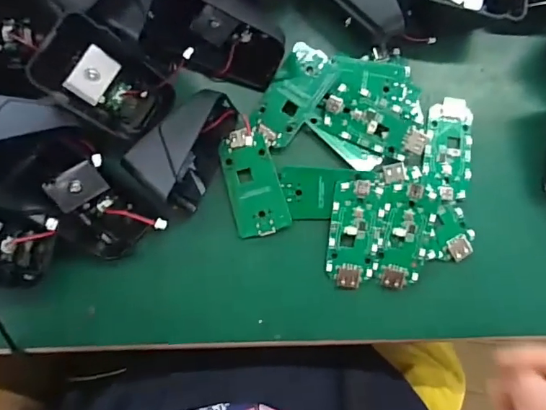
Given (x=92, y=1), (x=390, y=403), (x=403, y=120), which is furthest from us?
(x=390, y=403)

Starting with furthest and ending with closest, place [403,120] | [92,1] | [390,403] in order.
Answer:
[390,403]
[403,120]
[92,1]

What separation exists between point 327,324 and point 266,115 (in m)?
0.14

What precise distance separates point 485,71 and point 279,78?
0.14 metres

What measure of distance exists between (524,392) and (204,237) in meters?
0.19

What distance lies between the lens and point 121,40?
254 millimetres

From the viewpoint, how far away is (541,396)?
215 millimetres

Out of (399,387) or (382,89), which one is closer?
(382,89)

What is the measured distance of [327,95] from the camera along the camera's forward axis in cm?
27.7

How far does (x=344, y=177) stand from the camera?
28.2 centimetres

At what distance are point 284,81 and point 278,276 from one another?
0.391 ft

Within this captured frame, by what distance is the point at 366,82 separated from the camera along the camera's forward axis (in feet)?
0.91

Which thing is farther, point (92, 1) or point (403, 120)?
point (403, 120)

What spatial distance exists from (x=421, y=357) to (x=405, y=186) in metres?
0.21

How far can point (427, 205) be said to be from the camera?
0.904 feet

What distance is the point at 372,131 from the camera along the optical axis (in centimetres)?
27.9

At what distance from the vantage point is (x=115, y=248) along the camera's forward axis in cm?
27.4

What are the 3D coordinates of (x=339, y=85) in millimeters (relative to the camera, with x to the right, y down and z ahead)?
(40, -72, 276)

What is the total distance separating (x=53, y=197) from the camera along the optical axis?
25.7 cm

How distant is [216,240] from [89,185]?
0.08 meters

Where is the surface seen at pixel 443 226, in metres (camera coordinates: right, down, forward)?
(0.109, 0.014, 0.288)

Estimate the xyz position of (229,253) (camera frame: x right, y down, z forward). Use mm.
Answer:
(-26, 30, 288)
